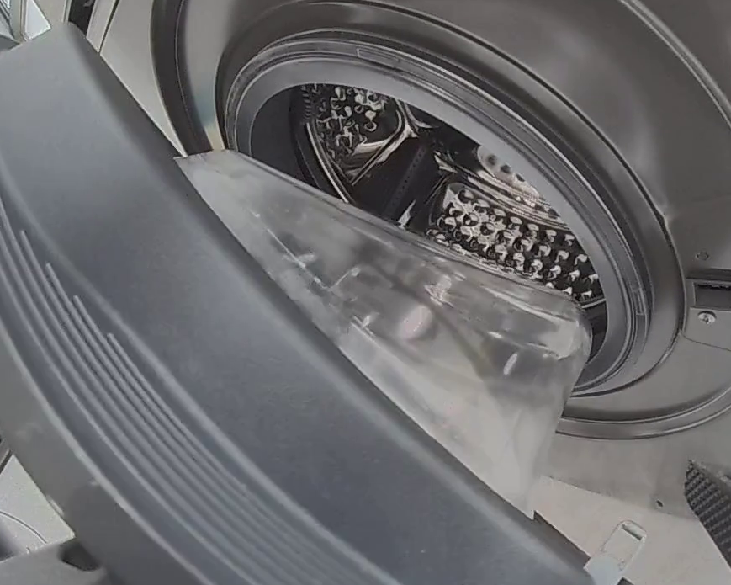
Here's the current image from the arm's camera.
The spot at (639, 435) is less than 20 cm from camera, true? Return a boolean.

false

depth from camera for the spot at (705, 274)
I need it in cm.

about 14.3 cm

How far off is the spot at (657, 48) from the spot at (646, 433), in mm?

about 296 mm

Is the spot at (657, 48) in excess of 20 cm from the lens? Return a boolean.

false

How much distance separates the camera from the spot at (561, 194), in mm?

about 160 mm

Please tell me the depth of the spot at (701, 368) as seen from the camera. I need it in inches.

about 7.4 in

